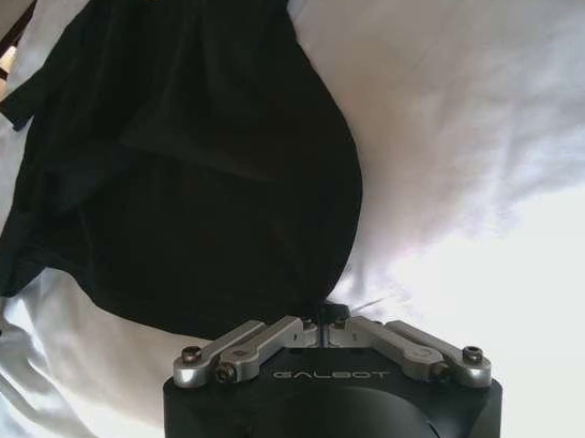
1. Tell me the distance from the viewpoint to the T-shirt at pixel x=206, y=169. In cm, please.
28.4
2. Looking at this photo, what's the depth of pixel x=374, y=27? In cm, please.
24.5
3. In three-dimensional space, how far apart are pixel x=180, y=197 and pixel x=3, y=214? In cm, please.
34.6
